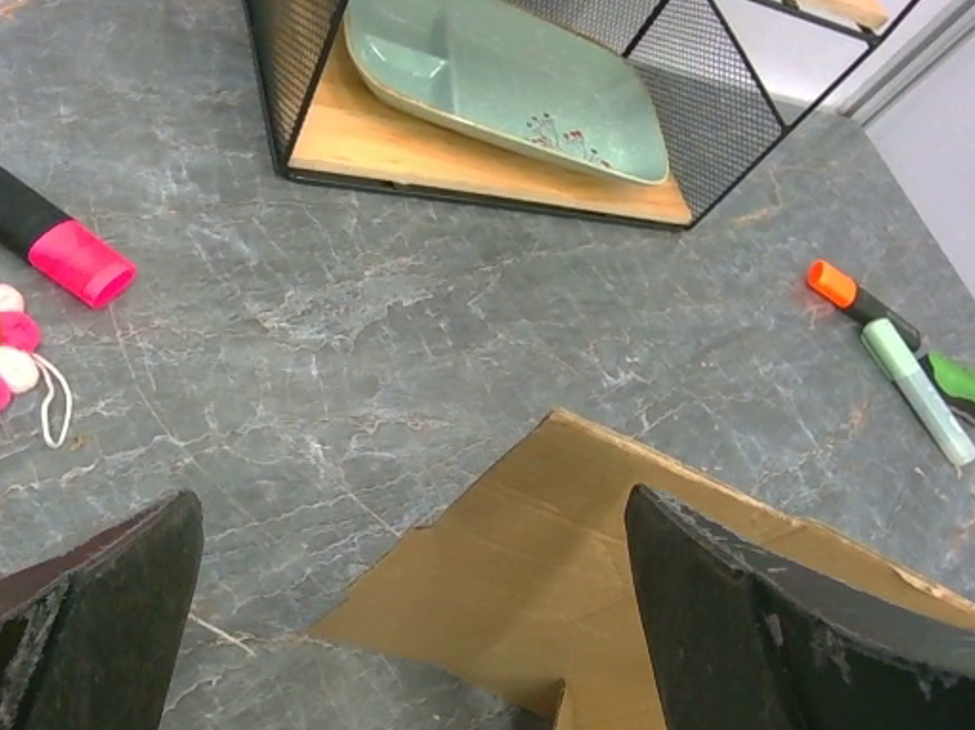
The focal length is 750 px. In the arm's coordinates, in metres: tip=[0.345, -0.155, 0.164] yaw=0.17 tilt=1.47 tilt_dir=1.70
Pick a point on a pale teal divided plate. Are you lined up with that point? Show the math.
Pale teal divided plate: at (451, 54)
Going straight down, the gripper lands at: (249, 682)
Gap right in the picture: about 0.068 m
Gap up in the picture: about 0.367 m
Picture right, in the arm's axes = (cos(yaw), sin(yaw)) = (cos(0.17), sin(0.17)) = (0.986, 0.169)
Picture up, in the arm's axes = (-sin(yaw), cos(yaw)) = (-0.169, 0.986)
Move = gap right * picture right + gap up * picture up = 0.068 * (0.986, 0.169) + 0.367 * (-0.169, 0.986) = (0.005, 0.373) m
Target = tip + move = (0.345, -0.155) + (0.005, 0.373) = (0.350, 0.218) m
Length of the move = sqrt(0.005^2 + 0.373^2) = 0.373 m
Lined up (within 0.02 m)? 0.373 >= 0.02, so no
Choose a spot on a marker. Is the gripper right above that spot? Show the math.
Marker: at (40, 232)
Going straight down, the gripper lands at: (249, 682)
Gap right in the picture: about -0.110 m
Gap up in the picture: about 0.158 m
Picture right, in the arm's axes = (cos(yaw), sin(yaw)) = (cos(0.17), sin(0.17)) = (0.986, 0.169)
Picture up, in the arm's axes = (-sin(yaw), cos(yaw)) = (-0.169, 0.986)
Move = gap right * picture right + gap up * picture up = -0.110 * (0.986, 0.169) + 0.158 * (-0.169, 0.986) = (-0.135, 0.137) m
Target = tip + move = (0.345, -0.155) + (-0.135, 0.137) = (0.210, -0.018) m
Length of the move = sqrt((-0.135)^2 + 0.137^2) = 0.192 m
Lined up (within 0.02 m)? 0.192 >= 0.02, so no
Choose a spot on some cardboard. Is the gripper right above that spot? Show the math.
Cardboard: at (510, 594)
Going straight down, the gripper lands at: (249, 682)
Gap right in the picture: about 0.061 m
Gap up in the picture: about 0.013 m
Picture right, in the arm's axes = (cos(yaw), sin(yaw)) = (cos(0.17), sin(0.17)) = (0.986, 0.169)
Picture up, in the arm's axes = (-sin(yaw), cos(yaw)) = (-0.169, 0.986)
Move = gap right * picture right + gap up * picture up = 0.061 * (0.986, 0.169) + 0.013 * (-0.169, 0.986) = (0.058, 0.023) m
Target = tip + move = (0.345, -0.155) + (0.058, 0.023) = (0.403, -0.132) m
Length of the move = sqrt(0.058^2 + 0.023^2) = 0.062 m
Lined up (within 0.02 m)? 0.062 >= 0.02, so no
